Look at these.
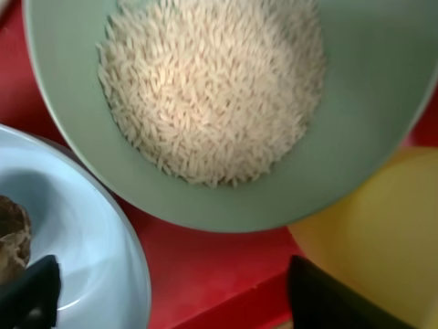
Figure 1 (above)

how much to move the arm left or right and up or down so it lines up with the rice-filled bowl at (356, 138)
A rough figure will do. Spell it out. Right: six centimetres, up: four centimetres.
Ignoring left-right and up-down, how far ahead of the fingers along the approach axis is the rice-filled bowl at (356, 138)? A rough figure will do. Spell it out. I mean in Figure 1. Three centimetres.
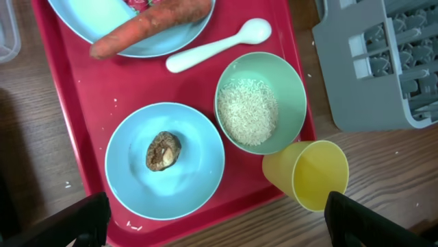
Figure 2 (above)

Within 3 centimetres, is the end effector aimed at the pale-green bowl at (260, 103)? Nope.
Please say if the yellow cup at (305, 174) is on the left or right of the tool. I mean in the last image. Right.
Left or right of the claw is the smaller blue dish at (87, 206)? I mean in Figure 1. Left.
